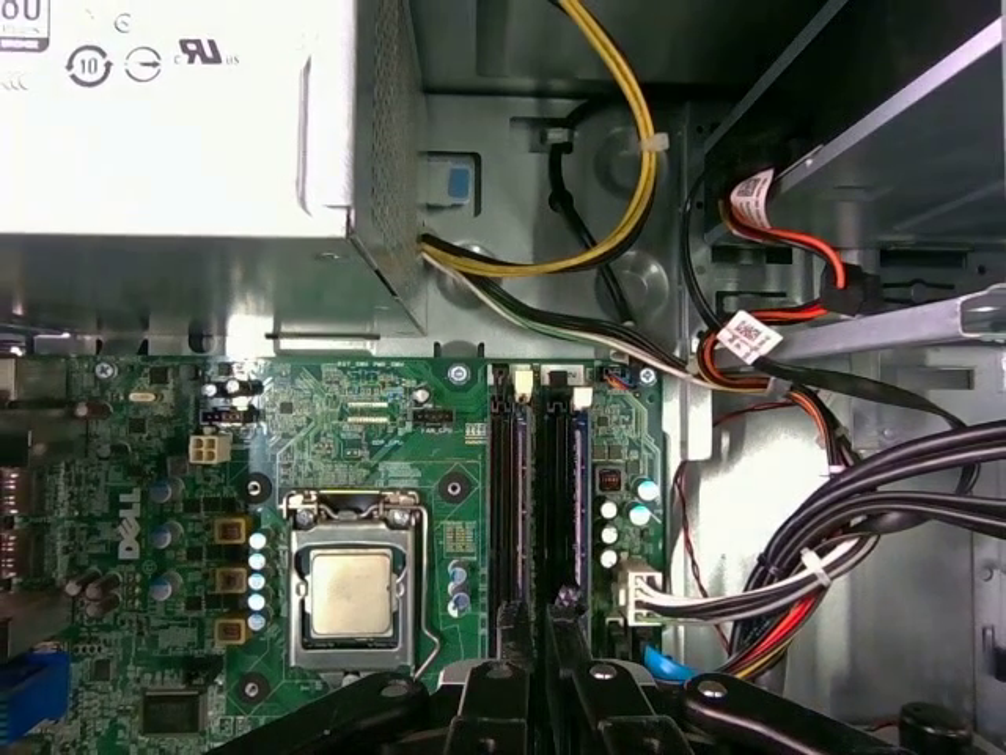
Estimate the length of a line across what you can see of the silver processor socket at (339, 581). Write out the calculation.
Real span: about 4.9 cm
Edges: (290, 581), (425, 581)
Span in pixels = 425 - 290 = 135 px
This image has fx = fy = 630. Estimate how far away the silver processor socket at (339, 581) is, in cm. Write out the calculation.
Depth = focal length * real span / span in pixels = 630 * 4.9 / 135 = 22.9 cm
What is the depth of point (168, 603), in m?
0.232
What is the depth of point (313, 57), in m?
0.097
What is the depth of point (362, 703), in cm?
9.6
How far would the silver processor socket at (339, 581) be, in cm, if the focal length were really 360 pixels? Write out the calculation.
Depth = focal length * real span / span in pixels = 360 * 4.9 / 135 = 13.1 cm
